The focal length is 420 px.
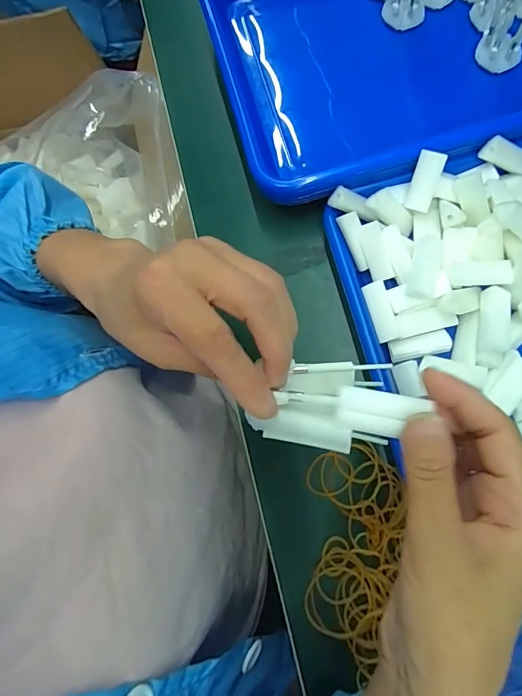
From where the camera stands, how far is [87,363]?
27.2cm

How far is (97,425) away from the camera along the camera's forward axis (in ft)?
0.830

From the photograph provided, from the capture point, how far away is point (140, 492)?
0.856ft

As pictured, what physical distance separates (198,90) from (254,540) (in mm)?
681

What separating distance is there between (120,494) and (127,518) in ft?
0.042

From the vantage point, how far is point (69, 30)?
0.525 m

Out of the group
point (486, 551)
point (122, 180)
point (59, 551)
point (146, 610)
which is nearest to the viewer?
point (486, 551)

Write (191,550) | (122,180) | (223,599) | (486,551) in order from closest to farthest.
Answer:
1. (486,551)
2. (191,550)
3. (223,599)
4. (122,180)

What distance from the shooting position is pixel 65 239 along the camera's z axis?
0.297 metres

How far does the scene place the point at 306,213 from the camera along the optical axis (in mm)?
350

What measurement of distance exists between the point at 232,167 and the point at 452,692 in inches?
31.85

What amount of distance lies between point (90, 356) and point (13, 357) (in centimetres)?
4.5

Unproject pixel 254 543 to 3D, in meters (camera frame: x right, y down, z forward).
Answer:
(0.000, 0.182, 0.439)

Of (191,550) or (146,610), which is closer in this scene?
(146,610)

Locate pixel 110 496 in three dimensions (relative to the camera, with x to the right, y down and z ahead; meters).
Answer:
(-0.074, 0.073, 0.246)

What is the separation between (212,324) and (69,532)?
0.388 ft

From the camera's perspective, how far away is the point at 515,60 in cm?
30.7

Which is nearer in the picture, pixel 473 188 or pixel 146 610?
pixel 146 610

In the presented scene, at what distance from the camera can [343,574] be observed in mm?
309

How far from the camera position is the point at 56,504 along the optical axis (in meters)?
0.226

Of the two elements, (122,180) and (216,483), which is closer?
(216,483)

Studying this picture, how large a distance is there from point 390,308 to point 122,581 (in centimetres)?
22.7

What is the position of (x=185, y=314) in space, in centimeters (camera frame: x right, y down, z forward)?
(-3.2, -1.8, 19.8)
